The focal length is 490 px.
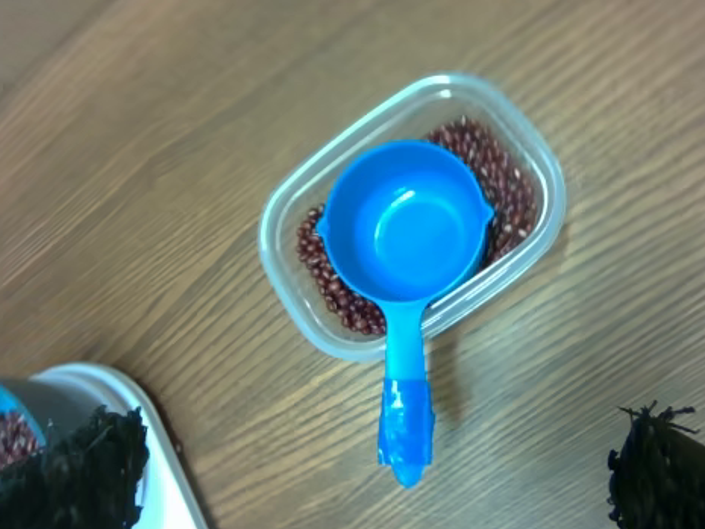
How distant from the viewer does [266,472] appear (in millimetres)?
342

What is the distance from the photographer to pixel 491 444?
0.297 metres

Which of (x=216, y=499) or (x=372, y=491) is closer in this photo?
(x=372, y=491)

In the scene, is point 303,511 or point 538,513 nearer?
point 538,513

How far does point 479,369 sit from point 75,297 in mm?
325

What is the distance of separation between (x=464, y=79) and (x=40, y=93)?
0.395 meters

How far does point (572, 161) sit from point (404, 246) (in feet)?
0.395

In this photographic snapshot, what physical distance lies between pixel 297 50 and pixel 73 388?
0.941ft

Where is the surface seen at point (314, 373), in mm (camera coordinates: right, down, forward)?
(-25, 75, 340)

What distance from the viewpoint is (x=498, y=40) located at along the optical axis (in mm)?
327

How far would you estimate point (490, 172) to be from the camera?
0.908 ft

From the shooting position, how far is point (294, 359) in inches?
13.61

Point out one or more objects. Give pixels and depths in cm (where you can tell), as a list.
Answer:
- clear plastic tub (543, 175)
- blue scoop (407, 235): 30.3 cm

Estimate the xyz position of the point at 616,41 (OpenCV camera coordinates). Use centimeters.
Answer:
(16.9, -14.3, 30.2)

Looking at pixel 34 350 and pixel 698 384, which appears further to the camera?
pixel 34 350

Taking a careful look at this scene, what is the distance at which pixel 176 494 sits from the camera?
0.337 m

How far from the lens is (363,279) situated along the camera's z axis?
271 millimetres

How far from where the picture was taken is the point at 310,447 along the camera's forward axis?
0.334 metres
